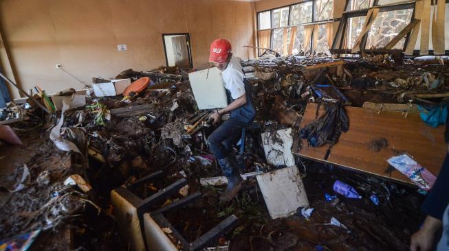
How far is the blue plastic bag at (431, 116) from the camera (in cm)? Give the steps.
Edges: (419, 113), (448, 113)
Real size ~ 31.5 cm
Apparent size = 448 - 419 = 29 px
Focal length ~ 220 px
Depth = focal length * real size / apparent size = 220 * 31.5 / 29 = 239.0 cm
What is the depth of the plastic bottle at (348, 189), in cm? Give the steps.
Edges: (333, 184), (361, 198)
Real size ~ 37.9 cm
Apparent size = sqrt((361 - 333)**2 + (198 - 184)**2) = 31 px
Depth = focal length * real size / apparent size = 220 * 37.9 / 31 = 269.0 cm
